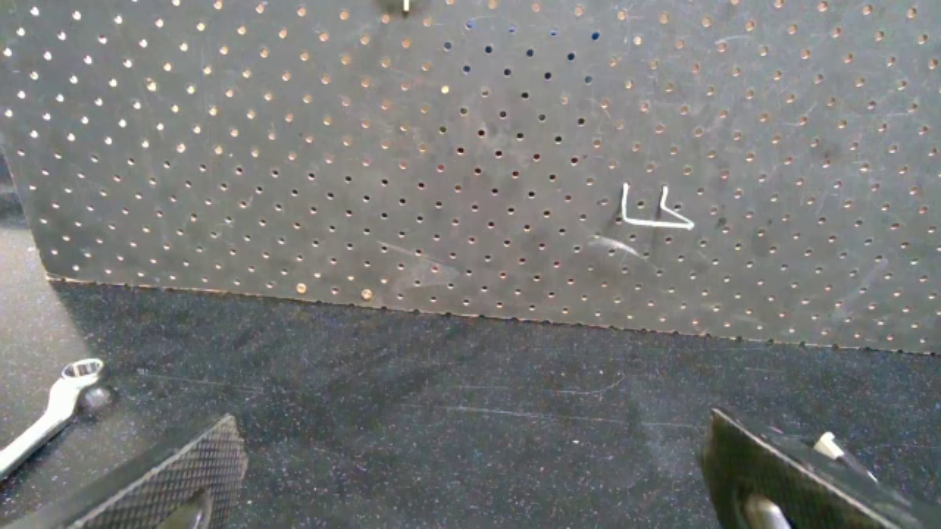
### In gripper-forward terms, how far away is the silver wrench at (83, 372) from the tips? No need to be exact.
Around 0.15 m.

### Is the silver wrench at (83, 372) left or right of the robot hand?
Left.

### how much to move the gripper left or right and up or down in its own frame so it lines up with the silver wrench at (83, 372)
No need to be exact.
Left 0.25 m; down 0.12 m.

